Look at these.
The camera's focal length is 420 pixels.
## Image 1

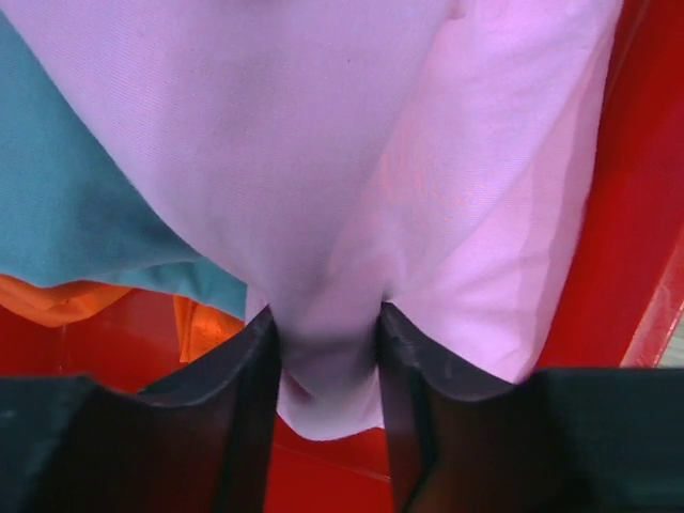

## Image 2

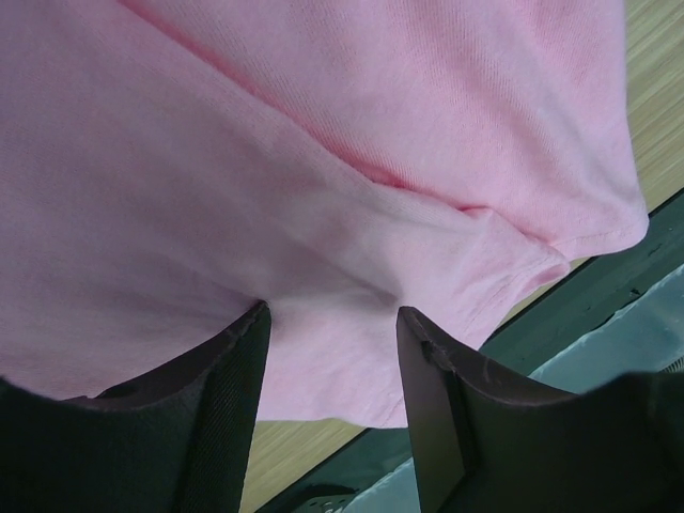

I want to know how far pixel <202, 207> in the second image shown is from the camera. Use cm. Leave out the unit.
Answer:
11.9
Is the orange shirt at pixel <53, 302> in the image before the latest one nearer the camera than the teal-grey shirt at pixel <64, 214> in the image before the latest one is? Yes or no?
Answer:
No.
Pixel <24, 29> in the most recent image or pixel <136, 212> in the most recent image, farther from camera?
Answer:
pixel <136, 212> in the most recent image
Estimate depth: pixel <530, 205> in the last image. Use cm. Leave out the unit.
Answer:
16.4
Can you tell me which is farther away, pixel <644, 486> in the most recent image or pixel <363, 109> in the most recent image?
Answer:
pixel <363, 109> in the most recent image
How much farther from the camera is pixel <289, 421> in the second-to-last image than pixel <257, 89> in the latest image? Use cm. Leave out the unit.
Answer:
4.2
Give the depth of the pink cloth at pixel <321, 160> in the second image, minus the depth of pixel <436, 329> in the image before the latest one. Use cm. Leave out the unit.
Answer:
-4.5
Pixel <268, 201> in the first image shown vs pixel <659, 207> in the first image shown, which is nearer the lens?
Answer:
pixel <268, 201> in the first image shown
